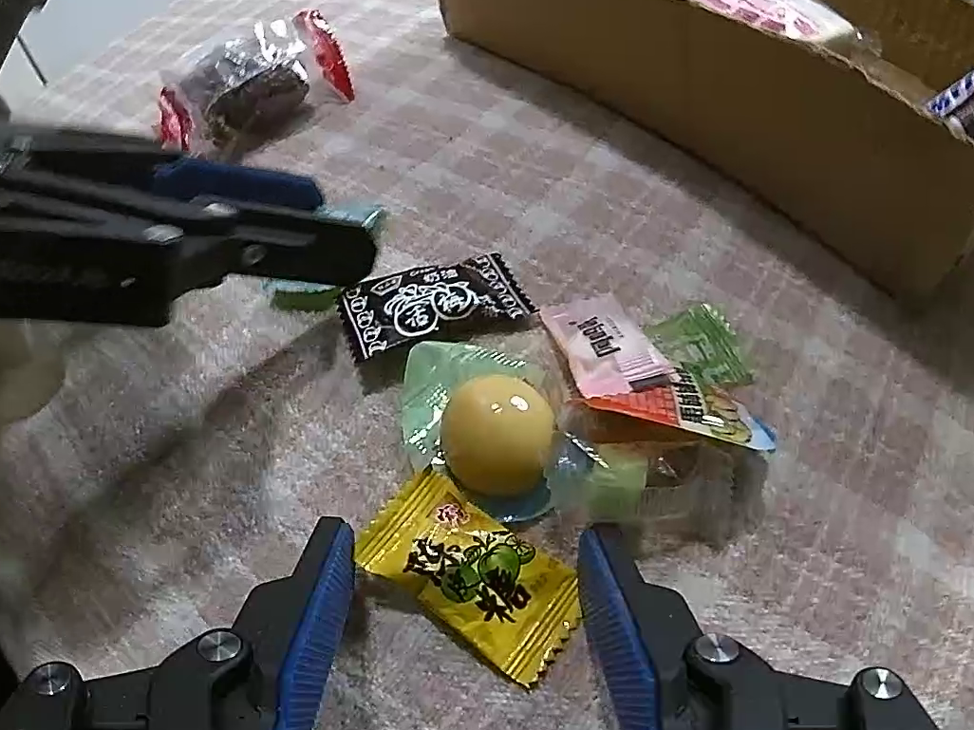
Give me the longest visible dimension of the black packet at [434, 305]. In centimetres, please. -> ~5.0cm.
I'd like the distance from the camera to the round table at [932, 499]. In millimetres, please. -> ~114mm.
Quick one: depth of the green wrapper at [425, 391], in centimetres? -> ~15.0cm.
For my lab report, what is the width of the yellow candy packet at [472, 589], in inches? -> ~0.9in.
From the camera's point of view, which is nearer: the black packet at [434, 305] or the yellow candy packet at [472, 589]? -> The yellow candy packet.
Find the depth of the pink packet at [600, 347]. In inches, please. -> ~5.3in.
